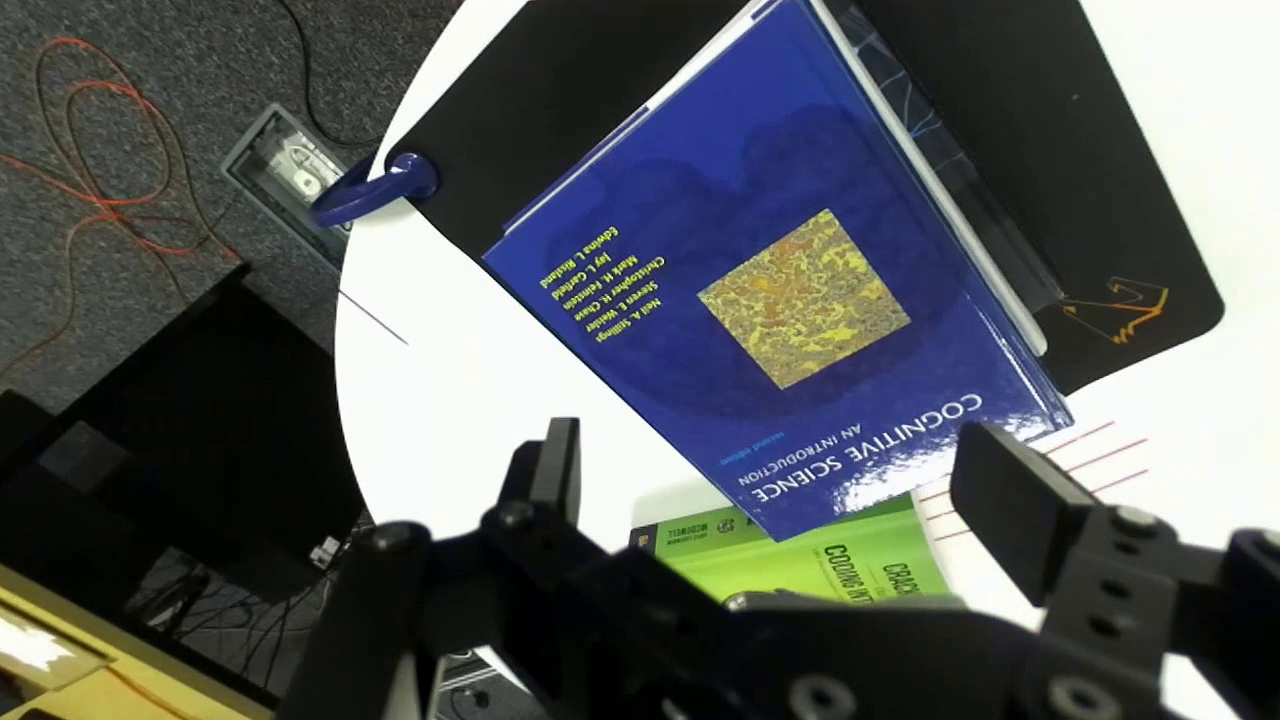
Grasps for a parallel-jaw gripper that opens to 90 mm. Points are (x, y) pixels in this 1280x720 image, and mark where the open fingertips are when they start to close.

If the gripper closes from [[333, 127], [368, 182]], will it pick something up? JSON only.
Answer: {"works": false, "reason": "finger_hits_object"}

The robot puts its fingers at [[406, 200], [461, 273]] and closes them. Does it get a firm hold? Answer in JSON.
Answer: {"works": false, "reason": "misses"}

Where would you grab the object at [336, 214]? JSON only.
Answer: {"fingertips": [[349, 168], [384, 215]]}

